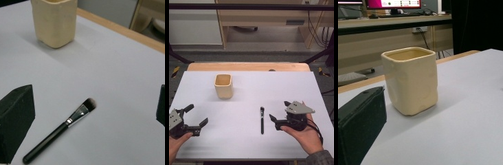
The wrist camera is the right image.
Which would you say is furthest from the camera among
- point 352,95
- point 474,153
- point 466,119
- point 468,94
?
point 352,95

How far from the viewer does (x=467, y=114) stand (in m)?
0.27

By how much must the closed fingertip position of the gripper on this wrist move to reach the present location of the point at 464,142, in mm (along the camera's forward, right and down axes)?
(104, 39, 82)

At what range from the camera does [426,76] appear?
0.861 ft

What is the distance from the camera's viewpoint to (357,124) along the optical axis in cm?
6.7

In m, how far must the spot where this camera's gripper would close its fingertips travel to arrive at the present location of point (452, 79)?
0.32

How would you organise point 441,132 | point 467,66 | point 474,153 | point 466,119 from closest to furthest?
point 474,153
point 441,132
point 466,119
point 467,66

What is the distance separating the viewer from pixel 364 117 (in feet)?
0.24

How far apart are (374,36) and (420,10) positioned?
0.90m

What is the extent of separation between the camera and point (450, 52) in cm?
209.9

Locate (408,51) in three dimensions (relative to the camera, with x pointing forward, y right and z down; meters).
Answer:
(0.313, -0.023, -0.063)

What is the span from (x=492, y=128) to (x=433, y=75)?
0.446 feet

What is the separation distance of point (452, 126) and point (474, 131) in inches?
1.46

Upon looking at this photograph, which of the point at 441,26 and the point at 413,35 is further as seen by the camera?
the point at 441,26

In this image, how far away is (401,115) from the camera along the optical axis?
0.957 ft

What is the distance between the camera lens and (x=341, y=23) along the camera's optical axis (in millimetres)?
1192

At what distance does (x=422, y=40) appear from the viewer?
66.33 inches

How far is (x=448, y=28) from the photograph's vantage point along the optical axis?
1.81m

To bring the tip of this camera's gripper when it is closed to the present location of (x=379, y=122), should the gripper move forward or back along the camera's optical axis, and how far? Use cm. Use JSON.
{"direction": "back", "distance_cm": 2.3}

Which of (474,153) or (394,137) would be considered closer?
(474,153)

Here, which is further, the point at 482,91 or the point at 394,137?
the point at 482,91

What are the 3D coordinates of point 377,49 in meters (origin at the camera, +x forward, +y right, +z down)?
(1.472, -0.397, -0.308)

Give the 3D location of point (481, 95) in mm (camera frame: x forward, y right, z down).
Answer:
(326, 139, 29)

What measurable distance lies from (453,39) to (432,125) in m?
1.51

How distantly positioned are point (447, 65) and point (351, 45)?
1.09 m

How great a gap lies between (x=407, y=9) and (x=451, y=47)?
0.71 m

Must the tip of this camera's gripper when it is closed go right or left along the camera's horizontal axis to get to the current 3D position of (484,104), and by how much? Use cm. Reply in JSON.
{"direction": "right", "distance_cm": 10.6}
